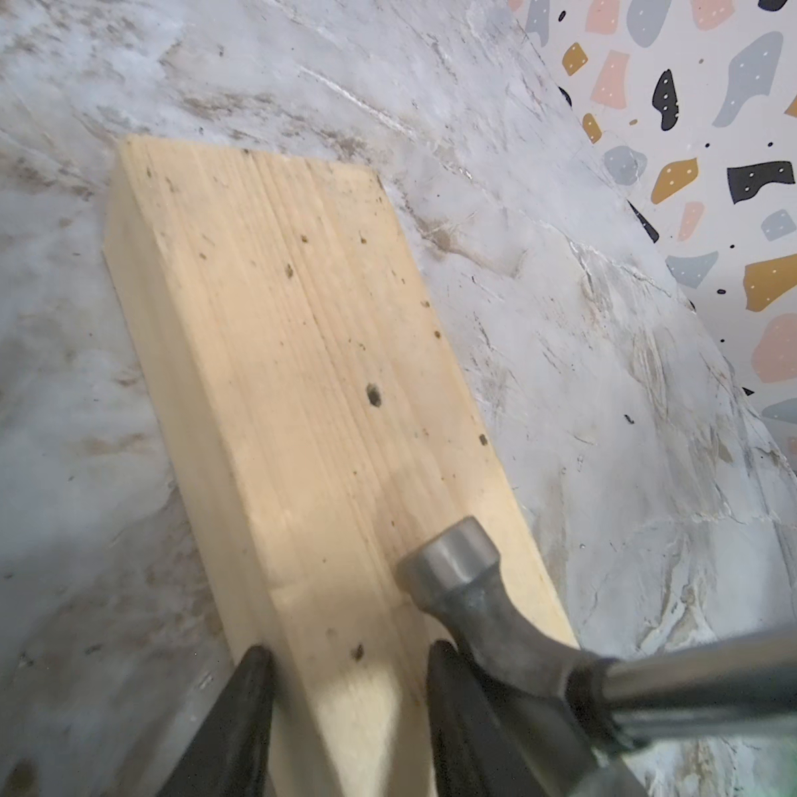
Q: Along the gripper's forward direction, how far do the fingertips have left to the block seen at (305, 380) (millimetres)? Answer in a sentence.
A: The forward offset of the block seen at (305, 380) from the gripper's fingertips along the gripper's pointing direction is 35mm.
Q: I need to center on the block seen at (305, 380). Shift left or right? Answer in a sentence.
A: With respect to the fingers, the block seen at (305, 380) is located on the left.
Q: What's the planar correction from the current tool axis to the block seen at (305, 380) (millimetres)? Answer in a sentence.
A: To center the block seen at (305, 380) on the tool axis, the gripper moves 10mm left and 47mm up.
